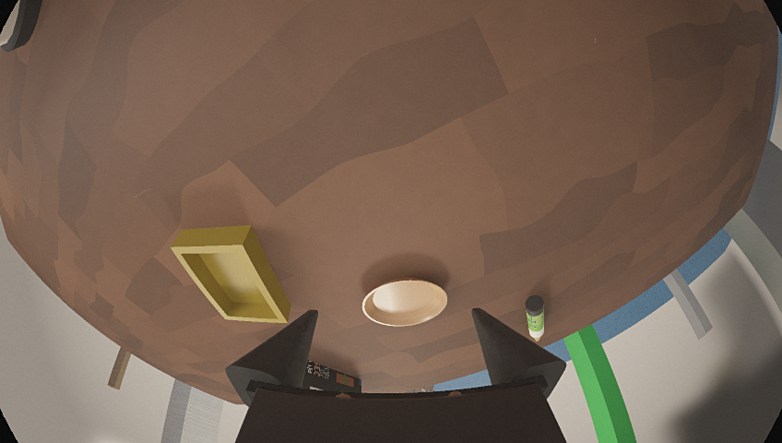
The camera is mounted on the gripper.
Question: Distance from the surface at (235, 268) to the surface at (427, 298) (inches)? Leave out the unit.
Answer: 6.1

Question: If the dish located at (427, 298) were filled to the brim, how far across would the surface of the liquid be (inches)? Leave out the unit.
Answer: 2.6

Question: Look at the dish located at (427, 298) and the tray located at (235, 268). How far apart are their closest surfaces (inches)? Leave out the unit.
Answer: 2.5

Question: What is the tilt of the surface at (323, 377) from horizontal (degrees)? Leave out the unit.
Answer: 90

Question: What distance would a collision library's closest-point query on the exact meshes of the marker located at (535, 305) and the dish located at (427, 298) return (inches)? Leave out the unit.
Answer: 3.5

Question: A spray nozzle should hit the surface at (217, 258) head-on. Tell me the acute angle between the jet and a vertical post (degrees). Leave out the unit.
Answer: 0

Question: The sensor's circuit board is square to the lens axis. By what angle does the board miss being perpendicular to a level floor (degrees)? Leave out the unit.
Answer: 50

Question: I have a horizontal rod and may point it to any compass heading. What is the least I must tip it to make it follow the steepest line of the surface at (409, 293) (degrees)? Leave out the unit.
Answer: 0

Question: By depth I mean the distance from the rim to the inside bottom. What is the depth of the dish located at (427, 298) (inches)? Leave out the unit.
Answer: 0.3

